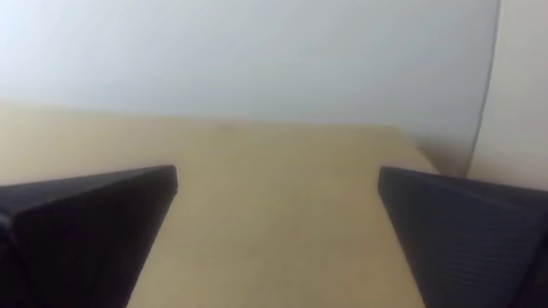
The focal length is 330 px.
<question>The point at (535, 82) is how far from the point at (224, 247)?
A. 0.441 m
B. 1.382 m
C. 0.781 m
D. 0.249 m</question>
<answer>C</answer>
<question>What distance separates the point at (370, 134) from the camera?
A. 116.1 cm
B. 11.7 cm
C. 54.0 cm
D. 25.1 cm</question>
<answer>C</answer>
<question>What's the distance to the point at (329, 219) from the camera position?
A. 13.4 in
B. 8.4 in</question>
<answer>A</answer>
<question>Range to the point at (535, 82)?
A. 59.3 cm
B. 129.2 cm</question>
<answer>A</answer>
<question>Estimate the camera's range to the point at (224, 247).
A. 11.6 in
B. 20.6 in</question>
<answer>A</answer>
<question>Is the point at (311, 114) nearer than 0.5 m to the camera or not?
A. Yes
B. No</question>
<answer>B</answer>
